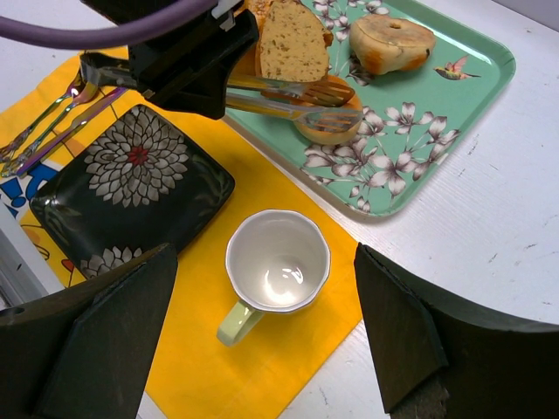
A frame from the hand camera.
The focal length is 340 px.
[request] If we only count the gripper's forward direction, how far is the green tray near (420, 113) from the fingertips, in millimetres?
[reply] 290 mm.
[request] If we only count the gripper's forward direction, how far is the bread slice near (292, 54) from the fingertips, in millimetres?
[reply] 303 mm.
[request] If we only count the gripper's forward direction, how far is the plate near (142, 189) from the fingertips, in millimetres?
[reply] 205 mm.
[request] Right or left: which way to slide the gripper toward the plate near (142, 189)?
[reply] Pretty sure it's left.
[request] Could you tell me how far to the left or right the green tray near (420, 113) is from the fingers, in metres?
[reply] For the green tray near (420, 113): 0.182 m to the right.
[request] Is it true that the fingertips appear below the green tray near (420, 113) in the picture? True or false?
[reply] True.
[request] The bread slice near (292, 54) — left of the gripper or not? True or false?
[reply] False
